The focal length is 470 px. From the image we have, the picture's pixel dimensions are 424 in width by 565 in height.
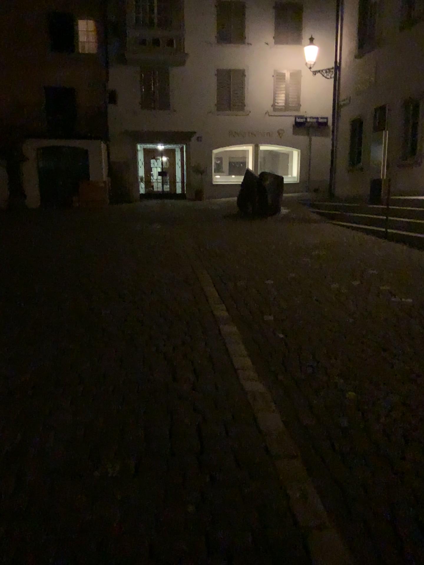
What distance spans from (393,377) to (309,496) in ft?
4.32

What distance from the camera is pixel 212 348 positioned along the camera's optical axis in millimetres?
3477

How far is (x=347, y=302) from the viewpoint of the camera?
4480 mm

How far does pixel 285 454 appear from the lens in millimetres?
2238

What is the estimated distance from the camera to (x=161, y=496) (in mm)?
1933

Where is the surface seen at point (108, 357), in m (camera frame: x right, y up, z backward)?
(-0.72, -0.57, -3.27)

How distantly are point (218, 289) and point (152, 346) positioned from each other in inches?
64.1

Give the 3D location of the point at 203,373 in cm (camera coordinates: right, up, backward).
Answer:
(-5, -64, -308)

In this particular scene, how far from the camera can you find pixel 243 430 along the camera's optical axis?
7.91 ft

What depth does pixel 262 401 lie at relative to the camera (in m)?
2.70

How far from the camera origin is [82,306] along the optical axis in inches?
172

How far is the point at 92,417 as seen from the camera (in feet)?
8.16

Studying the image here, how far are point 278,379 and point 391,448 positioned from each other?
0.87 metres

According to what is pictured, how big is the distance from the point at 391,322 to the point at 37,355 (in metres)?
2.81

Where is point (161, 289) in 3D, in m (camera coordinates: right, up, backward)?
(-0.53, -0.14, -4.98)

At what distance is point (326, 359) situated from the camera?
3268mm
